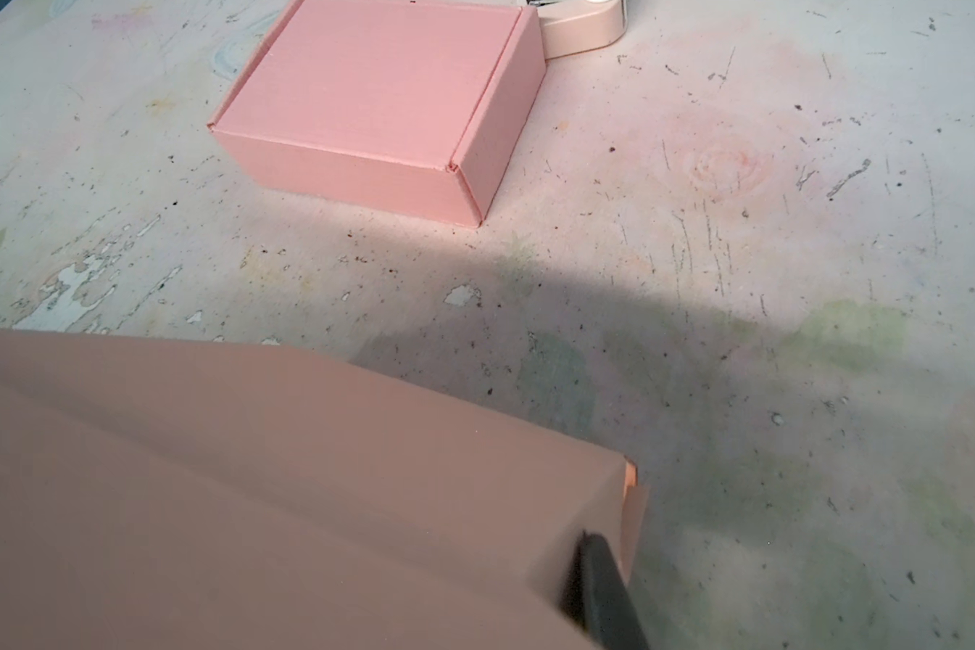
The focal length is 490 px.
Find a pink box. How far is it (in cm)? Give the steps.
Location: (377, 106)
Opposite edges: (355, 203), (395, 0)
Size in pixels = sqrt((395 - 355)^2 + (203 - 0)^2) = 207 px
Actual size ≈ 11.0 cm
Distance = focal length * actual size / size in pixels = 490 * 11.0 / 207 = 26.0 cm
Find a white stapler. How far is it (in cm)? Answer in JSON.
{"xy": [579, 0], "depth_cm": 27.9}
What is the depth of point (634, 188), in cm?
24.7
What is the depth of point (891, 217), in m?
0.217
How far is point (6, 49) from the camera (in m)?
0.428
